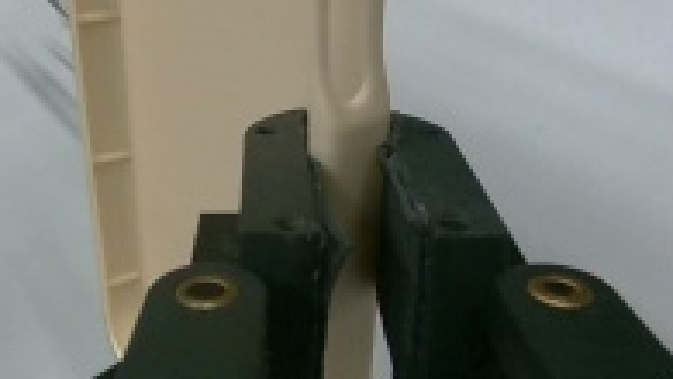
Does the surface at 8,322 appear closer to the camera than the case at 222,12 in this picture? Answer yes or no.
No.

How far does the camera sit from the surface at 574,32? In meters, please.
About 0.276 m.

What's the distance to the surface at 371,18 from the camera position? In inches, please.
About 3.0 in.

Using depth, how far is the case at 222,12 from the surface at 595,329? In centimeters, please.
About 6.1 cm.

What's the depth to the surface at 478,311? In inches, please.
About 2.9 in.

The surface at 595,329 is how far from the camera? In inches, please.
About 2.6 in.

